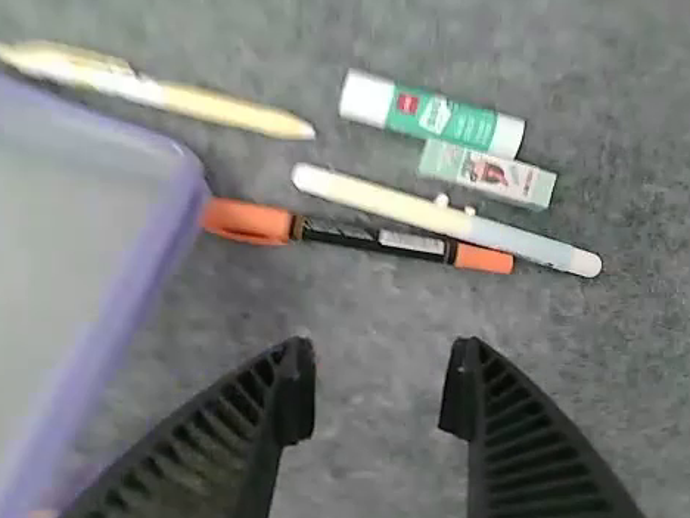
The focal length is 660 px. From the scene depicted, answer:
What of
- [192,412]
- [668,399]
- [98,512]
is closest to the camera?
[98,512]

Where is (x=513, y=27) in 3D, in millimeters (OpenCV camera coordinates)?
(80, -109, 311)

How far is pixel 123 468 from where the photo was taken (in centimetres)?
9.3

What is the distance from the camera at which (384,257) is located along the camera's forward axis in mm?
296

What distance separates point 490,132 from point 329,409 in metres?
0.139

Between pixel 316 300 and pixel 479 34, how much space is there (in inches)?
5.77

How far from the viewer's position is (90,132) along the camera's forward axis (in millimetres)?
295

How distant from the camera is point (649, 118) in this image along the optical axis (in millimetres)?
302

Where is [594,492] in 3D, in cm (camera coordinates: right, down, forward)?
(3.4, 3.1, 8.9)

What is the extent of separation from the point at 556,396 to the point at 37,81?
274 millimetres

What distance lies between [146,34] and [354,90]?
0.103m

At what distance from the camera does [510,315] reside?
29.1 cm

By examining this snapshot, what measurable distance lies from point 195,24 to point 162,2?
0.063 feet

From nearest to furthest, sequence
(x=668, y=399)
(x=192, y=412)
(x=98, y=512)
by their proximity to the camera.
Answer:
1. (x=98, y=512)
2. (x=192, y=412)
3. (x=668, y=399)

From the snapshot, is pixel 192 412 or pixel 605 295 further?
pixel 605 295

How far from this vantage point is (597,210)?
0.296 m

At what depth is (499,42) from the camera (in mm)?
310

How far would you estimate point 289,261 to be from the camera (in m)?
0.296

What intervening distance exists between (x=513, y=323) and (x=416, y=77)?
122 millimetres

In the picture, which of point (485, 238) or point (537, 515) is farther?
point (485, 238)

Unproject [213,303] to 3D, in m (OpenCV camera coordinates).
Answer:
(-0.058, 0.019, 0.295)

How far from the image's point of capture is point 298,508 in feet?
0.923
